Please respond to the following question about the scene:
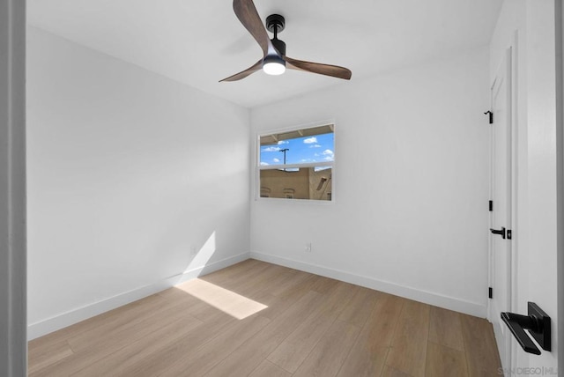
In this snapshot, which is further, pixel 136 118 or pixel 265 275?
pixel 265 275

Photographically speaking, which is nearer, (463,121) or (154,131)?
(463,121)

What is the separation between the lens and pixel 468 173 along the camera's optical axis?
2303mm

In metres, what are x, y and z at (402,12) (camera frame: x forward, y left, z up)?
(1.82, -0.92, 1.34)

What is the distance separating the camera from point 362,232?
2934 millimetres

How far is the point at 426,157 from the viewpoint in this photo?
2.51m

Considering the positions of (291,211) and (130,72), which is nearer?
(130,72)

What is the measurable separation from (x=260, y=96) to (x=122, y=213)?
233cm

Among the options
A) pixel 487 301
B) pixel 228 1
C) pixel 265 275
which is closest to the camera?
pixel 228 1

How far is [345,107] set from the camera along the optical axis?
3068 millimetres

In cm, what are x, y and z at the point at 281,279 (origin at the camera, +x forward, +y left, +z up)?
(314, 1, -120)

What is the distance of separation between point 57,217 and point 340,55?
9.93 feet

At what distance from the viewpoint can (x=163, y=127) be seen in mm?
2830

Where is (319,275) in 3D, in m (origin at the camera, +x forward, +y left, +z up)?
(3.27, -0.51, -1.19)

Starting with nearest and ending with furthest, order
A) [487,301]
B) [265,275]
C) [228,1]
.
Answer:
[228,1], [487,301], [265,275]

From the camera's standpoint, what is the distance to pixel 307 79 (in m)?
2.96

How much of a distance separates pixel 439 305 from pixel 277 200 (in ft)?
7.67

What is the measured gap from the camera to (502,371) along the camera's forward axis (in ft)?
5.30

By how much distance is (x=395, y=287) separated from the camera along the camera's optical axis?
270 cm

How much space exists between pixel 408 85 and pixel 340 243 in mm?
2010

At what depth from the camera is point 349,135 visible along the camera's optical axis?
9.95 ft

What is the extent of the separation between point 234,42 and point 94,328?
9.40 ft

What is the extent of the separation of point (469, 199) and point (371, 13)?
190 centimetres
